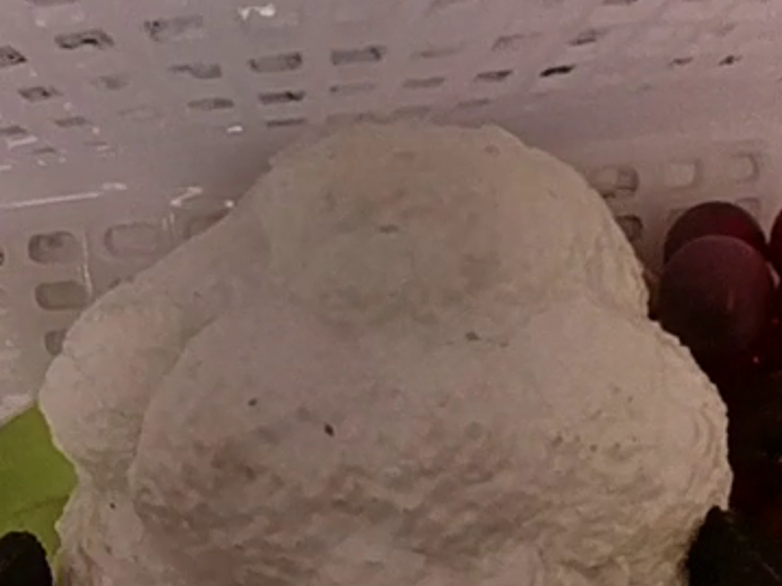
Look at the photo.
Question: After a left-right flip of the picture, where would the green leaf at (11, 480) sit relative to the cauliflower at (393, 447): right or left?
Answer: Right.

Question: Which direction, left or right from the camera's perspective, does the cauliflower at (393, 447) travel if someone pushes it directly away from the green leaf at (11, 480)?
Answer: Right.

